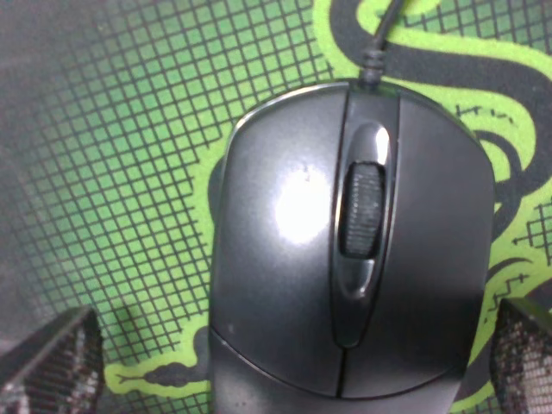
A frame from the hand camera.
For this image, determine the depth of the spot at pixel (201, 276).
5.4 in
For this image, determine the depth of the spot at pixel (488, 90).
4.7 in
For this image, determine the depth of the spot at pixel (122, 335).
5.7 in
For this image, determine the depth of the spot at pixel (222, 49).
4.7 in
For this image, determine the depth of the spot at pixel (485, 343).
5.6 in
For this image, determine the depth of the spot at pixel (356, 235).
4.1 in
